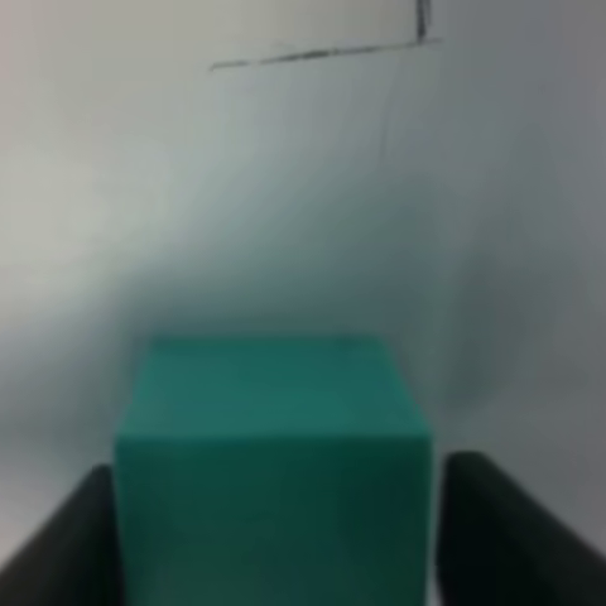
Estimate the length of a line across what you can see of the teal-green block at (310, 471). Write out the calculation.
Actual size ≈ 4.1 cm
Edge pixels: (114, 471), (432, 471)
Size in the image = 432 - 114 = 318 px
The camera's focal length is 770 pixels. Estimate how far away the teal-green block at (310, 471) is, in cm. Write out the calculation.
Distance = focal length · actual size / size in the image = 770 · 4.1 / 318 = 9.9 cm
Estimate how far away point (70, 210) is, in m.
0.118
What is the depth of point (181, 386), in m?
0.110
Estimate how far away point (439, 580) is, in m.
0.119
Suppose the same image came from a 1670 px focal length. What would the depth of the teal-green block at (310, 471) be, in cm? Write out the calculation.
Distance = focal length · actual size / size in the image = 1670 · 4.1 / 318 = 21.5 cm
